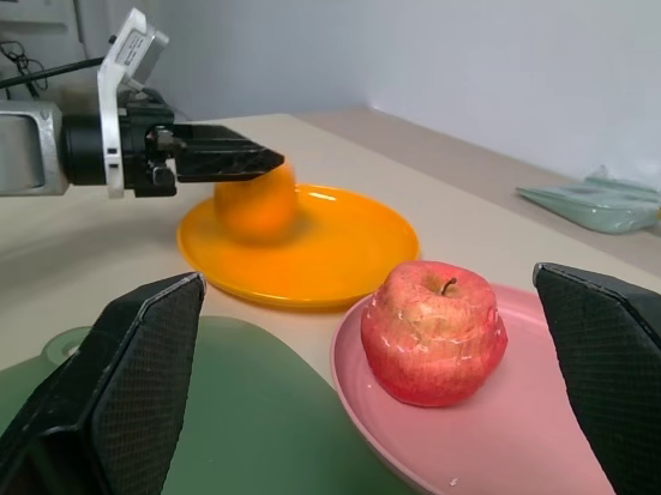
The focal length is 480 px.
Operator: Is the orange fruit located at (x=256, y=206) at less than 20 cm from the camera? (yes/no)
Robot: No.
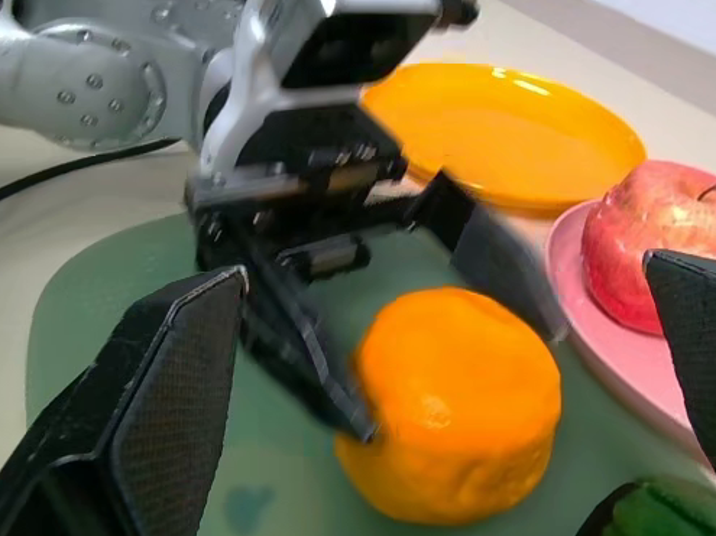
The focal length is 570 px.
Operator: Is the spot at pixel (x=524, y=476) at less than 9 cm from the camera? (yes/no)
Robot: No.
